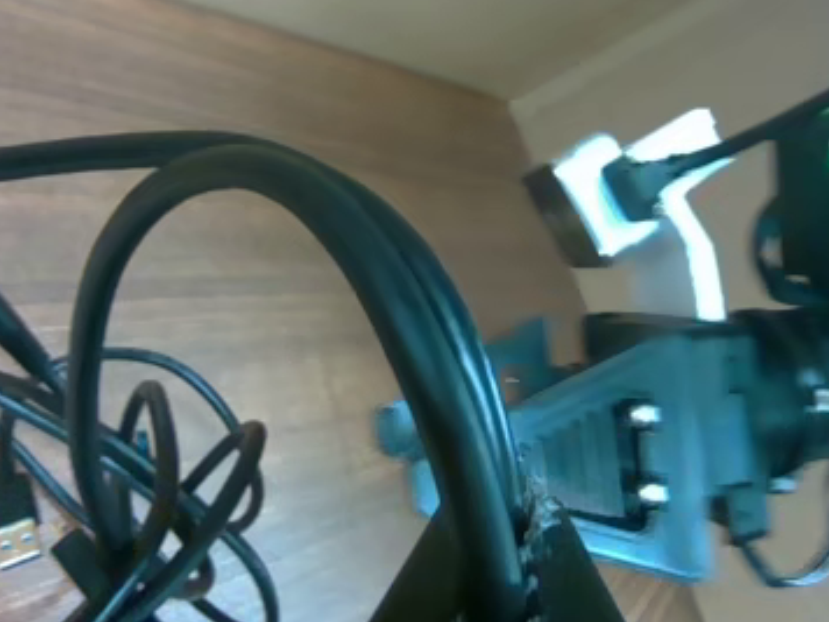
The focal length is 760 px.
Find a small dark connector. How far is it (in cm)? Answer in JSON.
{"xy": [10, 509], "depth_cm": 35.1}
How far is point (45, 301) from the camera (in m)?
0.405
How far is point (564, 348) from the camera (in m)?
0.872
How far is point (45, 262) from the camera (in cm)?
41.4
